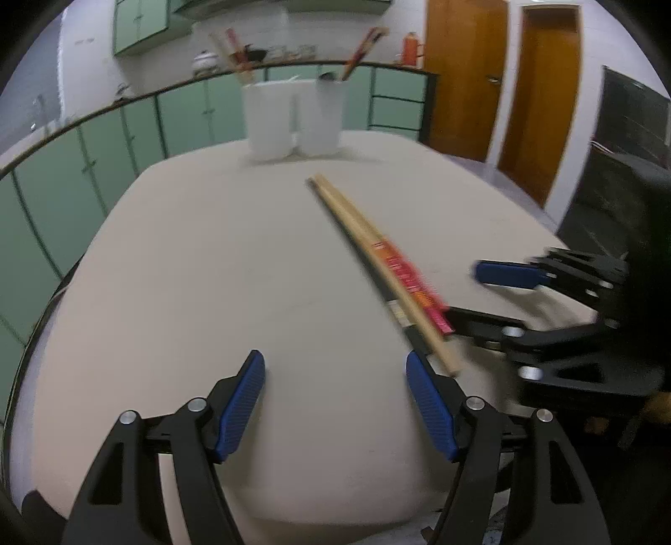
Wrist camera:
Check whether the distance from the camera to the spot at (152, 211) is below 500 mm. Yes.
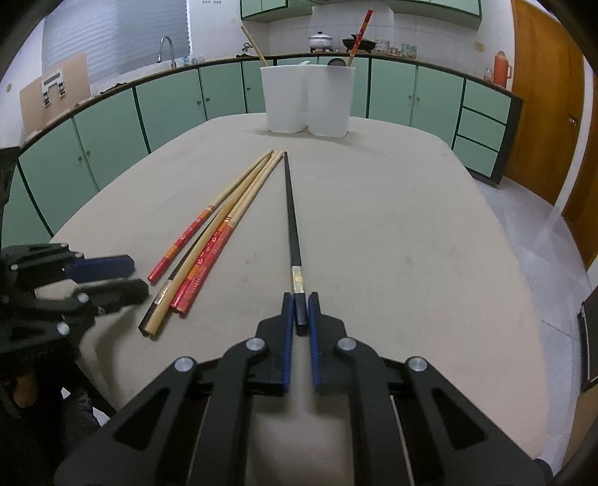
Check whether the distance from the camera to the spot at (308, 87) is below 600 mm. Yes.
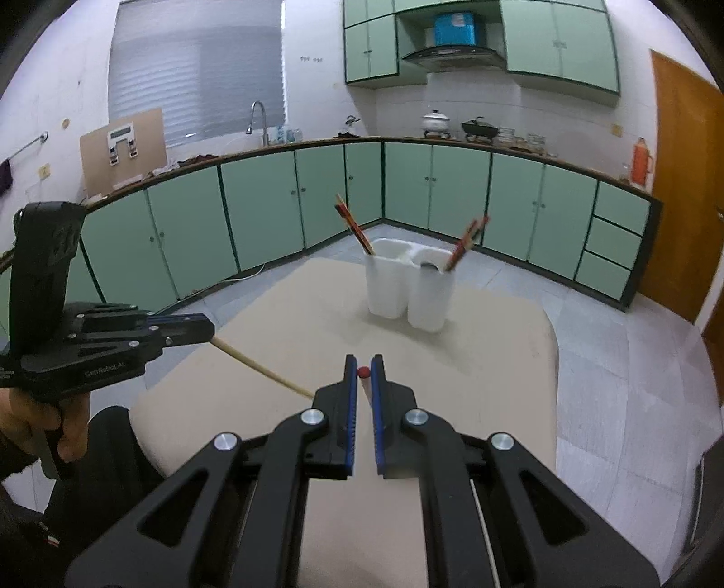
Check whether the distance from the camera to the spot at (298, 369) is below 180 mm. No.
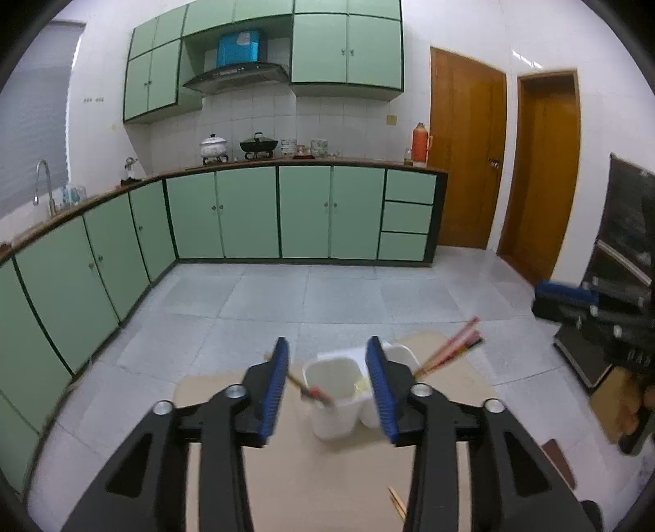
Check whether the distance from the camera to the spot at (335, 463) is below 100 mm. No.
